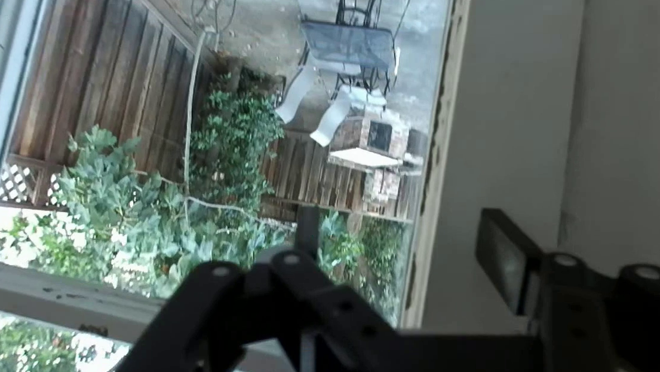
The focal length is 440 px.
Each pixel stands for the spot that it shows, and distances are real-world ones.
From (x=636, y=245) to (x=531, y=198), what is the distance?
4.7 centimetres

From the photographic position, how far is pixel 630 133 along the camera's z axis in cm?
18.3

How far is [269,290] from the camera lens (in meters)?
0.115

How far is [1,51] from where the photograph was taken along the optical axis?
390 mm

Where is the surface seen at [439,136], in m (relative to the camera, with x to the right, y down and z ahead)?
(0.047, -0.021, 0.190)

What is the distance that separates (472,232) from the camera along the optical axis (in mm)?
173

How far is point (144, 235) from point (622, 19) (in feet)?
9.592

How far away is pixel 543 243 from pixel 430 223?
43 millimetres

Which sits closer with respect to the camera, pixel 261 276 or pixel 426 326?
pixel 261 276

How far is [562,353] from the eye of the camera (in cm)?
8.1

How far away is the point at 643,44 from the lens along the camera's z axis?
0.187 metres

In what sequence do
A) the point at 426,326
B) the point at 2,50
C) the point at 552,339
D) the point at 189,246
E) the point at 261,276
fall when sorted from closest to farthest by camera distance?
the point at 552,339 < the point at 261,276 < the point at 426,326 < the point at 2,50 < the point at 189,246

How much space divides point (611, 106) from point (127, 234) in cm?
298.0

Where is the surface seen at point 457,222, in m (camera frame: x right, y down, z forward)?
(0.050, 0.014, 0.174)

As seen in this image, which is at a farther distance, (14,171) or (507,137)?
(14,171)

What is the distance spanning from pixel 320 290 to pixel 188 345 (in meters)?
0.030

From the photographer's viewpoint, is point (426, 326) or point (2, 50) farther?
point (2, 50)

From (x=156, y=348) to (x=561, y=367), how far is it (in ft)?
0.246

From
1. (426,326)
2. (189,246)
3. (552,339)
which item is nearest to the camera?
(552,339)

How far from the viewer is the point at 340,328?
87 mm

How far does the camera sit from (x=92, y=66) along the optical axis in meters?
3.833

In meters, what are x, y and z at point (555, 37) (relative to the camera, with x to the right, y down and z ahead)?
(0.093, -0.061, 0.183)

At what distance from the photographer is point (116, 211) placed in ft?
8.972
